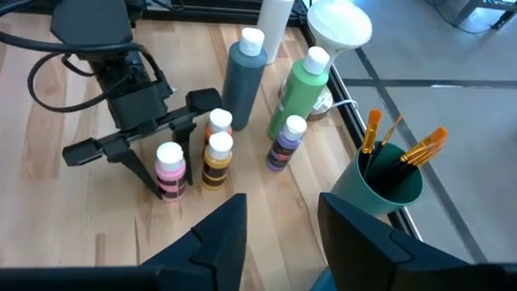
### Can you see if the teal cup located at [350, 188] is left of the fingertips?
no

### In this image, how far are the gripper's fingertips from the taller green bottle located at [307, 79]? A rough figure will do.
approximately 28 cm

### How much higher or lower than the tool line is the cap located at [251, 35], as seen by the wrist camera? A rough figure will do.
up by 7 cm

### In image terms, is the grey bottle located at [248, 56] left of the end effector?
yes

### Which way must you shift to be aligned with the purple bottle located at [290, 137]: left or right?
right

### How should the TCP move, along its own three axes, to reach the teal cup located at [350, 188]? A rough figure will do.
right by 10 cm, down by 10 cm and forward by 22 cm

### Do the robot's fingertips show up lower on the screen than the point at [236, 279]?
no

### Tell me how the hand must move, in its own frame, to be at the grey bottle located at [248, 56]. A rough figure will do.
left by 3 cm, up by 5 cm and forward by 28 cm

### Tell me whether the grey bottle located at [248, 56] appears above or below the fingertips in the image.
above

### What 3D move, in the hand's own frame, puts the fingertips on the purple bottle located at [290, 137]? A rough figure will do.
right by 3 cm, down by 5 cm and forward by 27 cm

